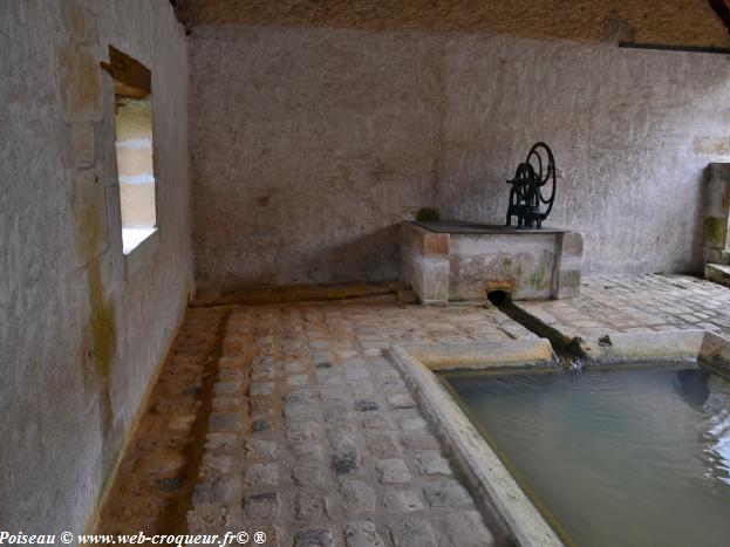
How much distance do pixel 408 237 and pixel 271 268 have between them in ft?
4.94

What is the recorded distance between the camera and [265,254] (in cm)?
622

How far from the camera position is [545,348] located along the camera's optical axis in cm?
436

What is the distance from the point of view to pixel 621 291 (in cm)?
621

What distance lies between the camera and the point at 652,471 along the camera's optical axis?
2.91 m

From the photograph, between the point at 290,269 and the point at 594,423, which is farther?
the point at 290,269

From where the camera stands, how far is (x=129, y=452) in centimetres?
273

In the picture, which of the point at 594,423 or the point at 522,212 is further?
the point at 522,212

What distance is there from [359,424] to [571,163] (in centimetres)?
489

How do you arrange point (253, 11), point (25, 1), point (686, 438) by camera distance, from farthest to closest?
point (253, 11) → point (686, 438) → point (25, 1)

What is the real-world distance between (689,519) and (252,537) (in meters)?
1.89

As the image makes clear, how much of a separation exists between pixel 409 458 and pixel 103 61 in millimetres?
2220

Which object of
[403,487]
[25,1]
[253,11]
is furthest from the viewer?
[253,11]

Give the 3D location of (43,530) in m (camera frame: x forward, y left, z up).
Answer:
(1.70, 0.92, -0.74)

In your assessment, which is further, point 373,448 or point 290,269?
point 290,269

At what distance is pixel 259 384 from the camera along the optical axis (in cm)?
353

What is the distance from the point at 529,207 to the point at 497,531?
413cm

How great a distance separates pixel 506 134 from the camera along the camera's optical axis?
21.3ft

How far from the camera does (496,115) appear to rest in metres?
6.43

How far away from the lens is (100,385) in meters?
2.37

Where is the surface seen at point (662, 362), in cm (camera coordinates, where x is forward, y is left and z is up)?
(442, -229, -69)

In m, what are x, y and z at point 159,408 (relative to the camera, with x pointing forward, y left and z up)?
(3.22, 1.12, -0.74)

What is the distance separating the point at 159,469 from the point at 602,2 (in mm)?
6373
